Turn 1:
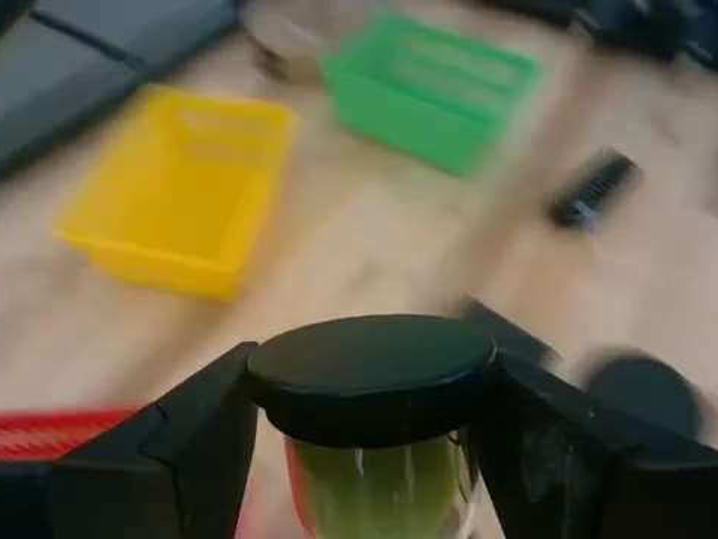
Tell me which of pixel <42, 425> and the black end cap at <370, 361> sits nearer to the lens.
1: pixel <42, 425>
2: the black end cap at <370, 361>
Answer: 2
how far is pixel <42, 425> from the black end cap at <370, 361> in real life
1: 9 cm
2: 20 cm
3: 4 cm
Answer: 2
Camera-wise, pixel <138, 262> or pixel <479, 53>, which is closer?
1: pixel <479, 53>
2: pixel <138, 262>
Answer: 2
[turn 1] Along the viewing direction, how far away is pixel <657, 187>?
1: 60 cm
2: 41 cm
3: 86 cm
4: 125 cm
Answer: 2
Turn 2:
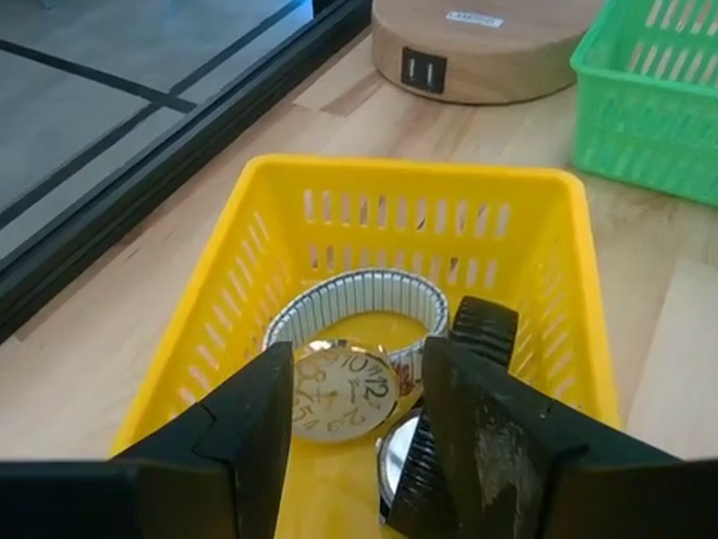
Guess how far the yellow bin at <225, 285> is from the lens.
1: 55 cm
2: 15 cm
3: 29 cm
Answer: 2
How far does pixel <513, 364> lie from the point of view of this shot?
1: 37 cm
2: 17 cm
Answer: 2
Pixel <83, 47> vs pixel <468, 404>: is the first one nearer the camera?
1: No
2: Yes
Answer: 1
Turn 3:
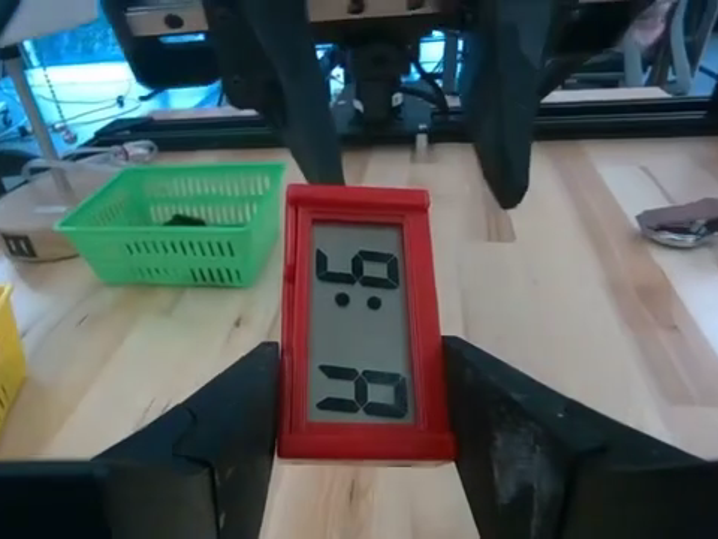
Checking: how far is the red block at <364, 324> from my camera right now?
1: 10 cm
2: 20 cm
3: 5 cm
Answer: 1
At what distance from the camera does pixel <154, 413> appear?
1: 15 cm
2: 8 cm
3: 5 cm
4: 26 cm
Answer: 4
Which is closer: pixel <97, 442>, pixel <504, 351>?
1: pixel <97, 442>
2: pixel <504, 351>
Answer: 1
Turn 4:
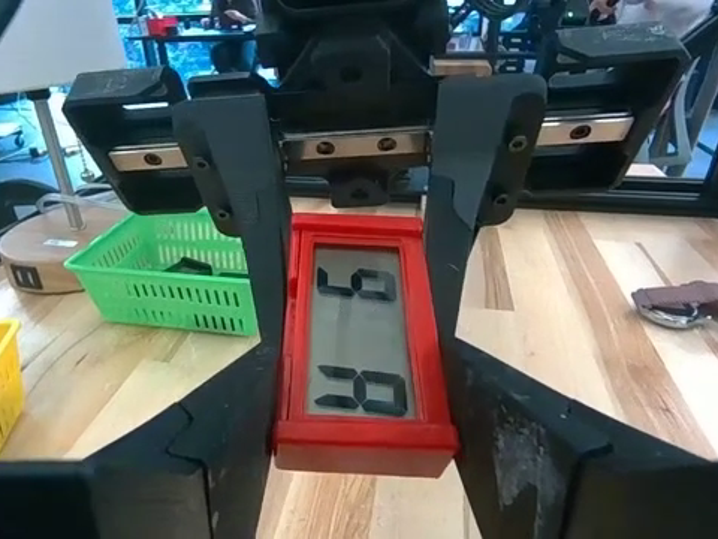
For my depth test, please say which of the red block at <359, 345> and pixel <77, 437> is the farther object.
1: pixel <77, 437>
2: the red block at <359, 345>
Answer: 1
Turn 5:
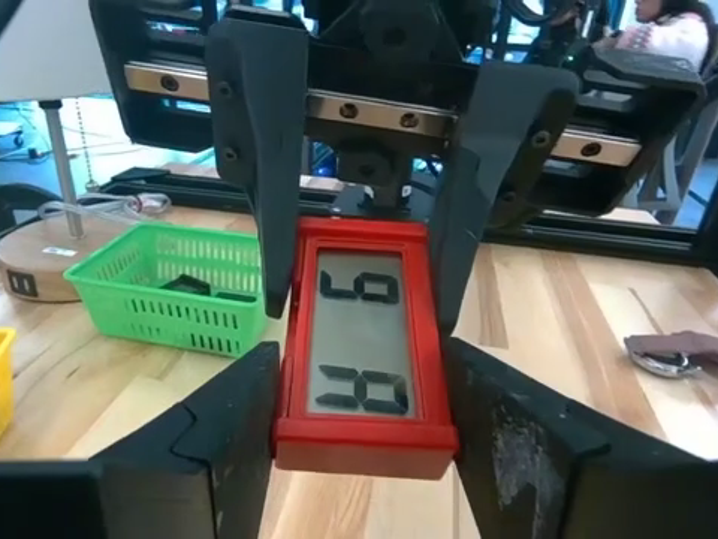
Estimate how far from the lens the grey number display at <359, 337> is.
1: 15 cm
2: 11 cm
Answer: 2
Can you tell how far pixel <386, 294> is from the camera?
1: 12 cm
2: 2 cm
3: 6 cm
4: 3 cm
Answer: 1
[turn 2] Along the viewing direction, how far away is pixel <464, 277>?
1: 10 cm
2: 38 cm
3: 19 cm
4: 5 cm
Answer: 3
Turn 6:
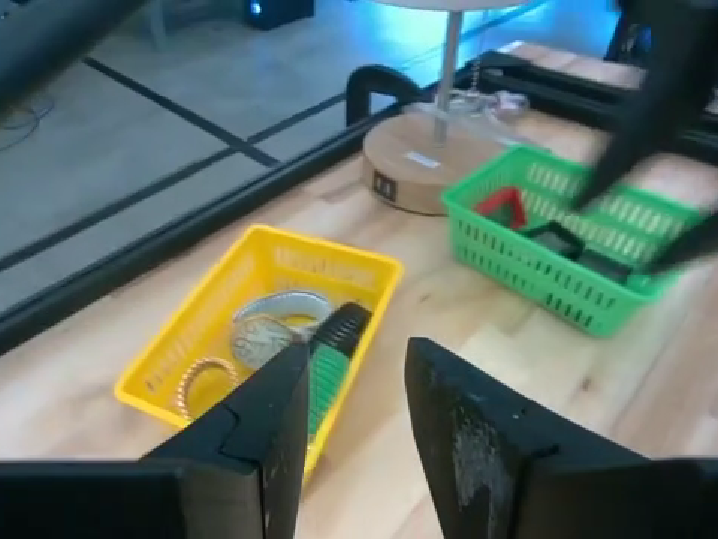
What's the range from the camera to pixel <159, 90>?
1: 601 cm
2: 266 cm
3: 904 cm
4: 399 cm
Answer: 2
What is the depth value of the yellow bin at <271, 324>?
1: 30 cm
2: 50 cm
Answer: 1
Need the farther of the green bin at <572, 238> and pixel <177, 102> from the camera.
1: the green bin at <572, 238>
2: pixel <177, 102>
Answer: 2
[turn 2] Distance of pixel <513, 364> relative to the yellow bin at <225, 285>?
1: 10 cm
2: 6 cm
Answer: 1
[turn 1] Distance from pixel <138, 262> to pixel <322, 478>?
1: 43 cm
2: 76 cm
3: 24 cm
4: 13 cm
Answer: 3
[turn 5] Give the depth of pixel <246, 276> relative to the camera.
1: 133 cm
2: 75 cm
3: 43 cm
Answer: 3
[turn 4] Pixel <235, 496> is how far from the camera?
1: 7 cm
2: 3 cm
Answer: 1
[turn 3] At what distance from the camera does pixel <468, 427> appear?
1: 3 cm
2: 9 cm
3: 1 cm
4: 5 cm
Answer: 2
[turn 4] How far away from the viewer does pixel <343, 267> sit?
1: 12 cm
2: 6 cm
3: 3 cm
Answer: 1
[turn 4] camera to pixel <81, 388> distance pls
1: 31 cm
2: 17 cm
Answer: 1
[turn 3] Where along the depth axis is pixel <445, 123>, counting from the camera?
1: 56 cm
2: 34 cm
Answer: 1
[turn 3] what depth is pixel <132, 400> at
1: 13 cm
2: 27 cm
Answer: 2
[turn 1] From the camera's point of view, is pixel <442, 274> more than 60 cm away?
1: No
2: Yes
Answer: 1
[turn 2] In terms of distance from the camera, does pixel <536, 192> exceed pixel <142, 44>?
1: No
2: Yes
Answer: 1
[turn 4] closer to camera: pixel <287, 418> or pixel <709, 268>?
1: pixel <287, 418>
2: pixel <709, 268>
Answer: 1
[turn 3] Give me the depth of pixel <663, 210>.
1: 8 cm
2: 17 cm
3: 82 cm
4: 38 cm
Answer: 4
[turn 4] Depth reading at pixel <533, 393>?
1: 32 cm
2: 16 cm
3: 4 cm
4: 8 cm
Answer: 4
